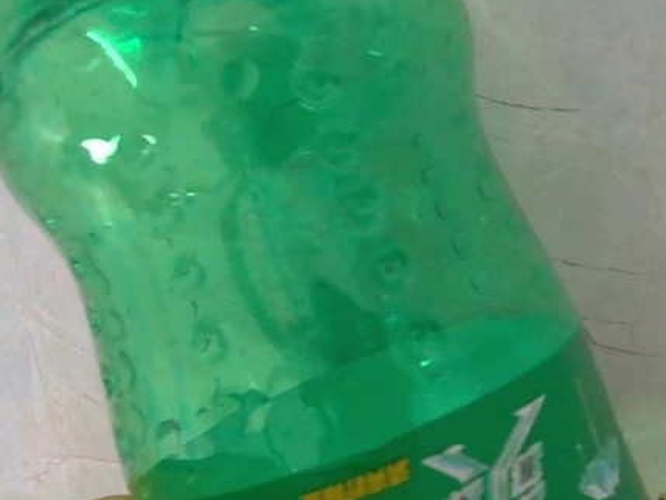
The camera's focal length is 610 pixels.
is the camera less than 6 inches away from the surface at (542, 131)
Return JSON. Answer: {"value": true}
The surface at (16, 325) — depth in inches? Return JSON. Answer: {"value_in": 5.6}
Distance of the surface at (59, 277) from the lens in inches? Return JSON. Answer: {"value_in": 5.4}
When you look at this picture and think about how far things are from the camera, which would you say is nearer, the surface at (227, 440) or the surface at (50, 329)? Return JSON. Answer: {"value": "surface at (227, 440)"}
What's the distance from my viewpoint to the surface at (89, 438) in inches? Return JSON. Answer: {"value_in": 5.5}
I want to know how far the surface at (652, 289) is from the camera. (in inches) Return JSON. Answer: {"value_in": 3.8}
